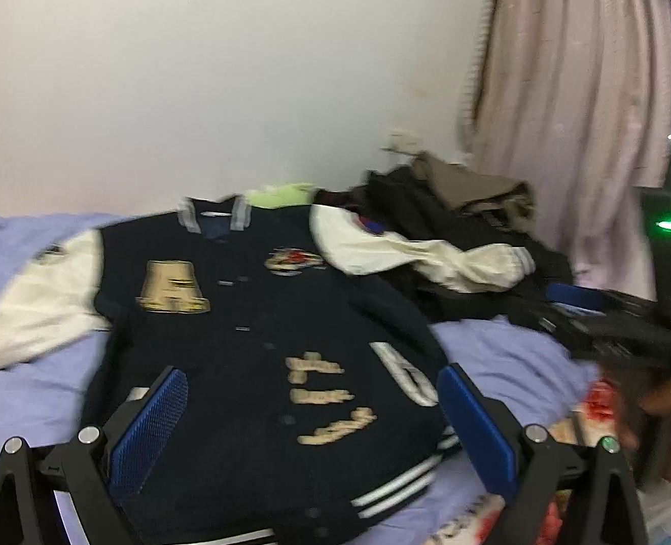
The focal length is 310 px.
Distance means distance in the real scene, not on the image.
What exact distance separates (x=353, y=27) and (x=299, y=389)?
105.4cm

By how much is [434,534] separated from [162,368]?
0.422m

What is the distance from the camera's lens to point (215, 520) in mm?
220

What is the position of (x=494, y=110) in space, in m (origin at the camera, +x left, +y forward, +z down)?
(-0.624, 0.978, -0.627)

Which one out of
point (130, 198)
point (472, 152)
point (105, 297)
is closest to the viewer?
point (105, 297)

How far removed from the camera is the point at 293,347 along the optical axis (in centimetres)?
42.0

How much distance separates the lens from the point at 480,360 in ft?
1.656

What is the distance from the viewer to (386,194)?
0.815 m

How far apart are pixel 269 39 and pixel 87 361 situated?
0.937 meters

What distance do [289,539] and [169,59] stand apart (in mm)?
1063

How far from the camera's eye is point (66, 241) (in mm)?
434

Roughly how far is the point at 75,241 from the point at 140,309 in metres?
0.220

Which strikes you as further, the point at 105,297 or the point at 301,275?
the point at 301,275

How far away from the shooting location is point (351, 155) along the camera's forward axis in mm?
1076

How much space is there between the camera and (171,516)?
0.681 ft

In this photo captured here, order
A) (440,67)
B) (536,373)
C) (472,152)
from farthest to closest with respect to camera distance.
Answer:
1. (472,152)
2. (440,67)
3. (536,373)

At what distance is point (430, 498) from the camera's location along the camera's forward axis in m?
0.294

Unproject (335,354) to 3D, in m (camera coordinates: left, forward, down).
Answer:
(-0.001, 0.447, 0.120)

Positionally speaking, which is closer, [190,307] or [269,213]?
[190,307]

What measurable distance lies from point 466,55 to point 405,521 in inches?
57.73

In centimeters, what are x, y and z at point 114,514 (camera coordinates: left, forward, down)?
(4.3, 3.6, 4.8)

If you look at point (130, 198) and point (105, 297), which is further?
point (130, 198)

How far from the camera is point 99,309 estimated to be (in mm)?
360
